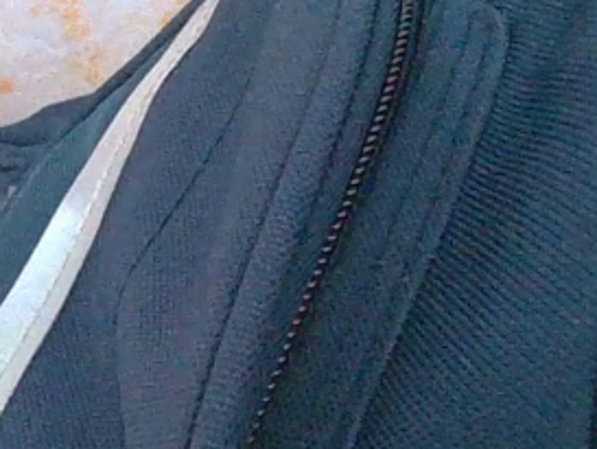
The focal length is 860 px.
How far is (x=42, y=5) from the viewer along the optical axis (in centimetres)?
41.1

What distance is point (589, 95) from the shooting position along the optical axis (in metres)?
0.11

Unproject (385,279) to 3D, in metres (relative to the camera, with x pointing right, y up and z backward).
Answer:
(0.010, -0.006, -0.098)

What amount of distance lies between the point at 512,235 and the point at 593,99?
0.063 feet

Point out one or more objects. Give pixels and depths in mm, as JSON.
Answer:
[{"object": "zip", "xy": [342, 217], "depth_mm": 98}]

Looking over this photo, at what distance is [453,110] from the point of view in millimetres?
107

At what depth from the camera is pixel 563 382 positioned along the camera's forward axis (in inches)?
3.49

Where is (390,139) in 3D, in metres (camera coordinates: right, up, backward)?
(0.010, 0.010, -0.105)

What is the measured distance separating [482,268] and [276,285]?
0.02 m

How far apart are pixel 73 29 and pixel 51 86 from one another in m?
0.04

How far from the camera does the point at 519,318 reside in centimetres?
9.3

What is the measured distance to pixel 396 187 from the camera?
4.05 inches

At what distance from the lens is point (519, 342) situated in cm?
9.2

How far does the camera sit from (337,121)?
0.10 m
